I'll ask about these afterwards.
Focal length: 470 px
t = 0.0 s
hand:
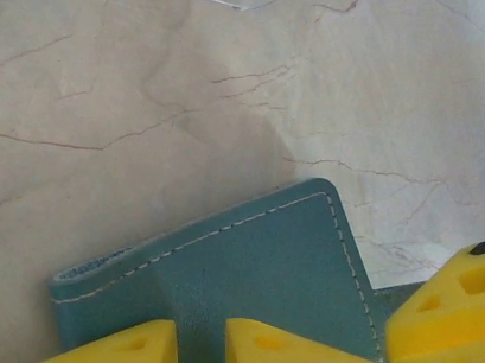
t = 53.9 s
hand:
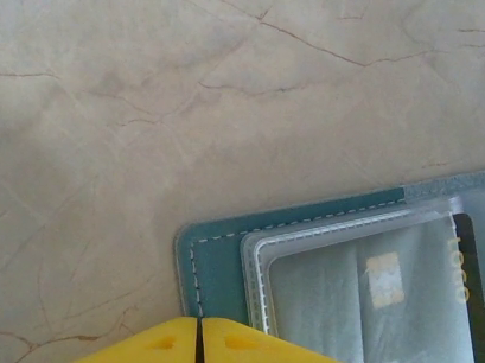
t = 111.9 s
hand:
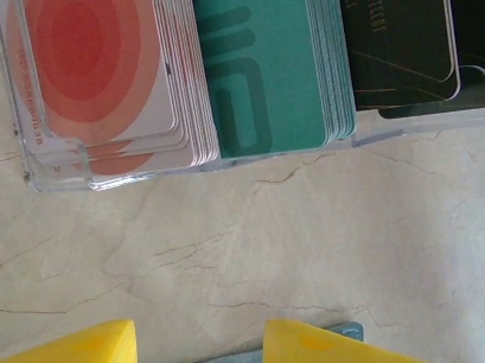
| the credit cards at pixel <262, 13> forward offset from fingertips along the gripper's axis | 43 millimetres |
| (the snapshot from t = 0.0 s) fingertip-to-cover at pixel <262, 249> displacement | 15 millimetres right, then 6 millimetres up, then 23 millimetres forward |
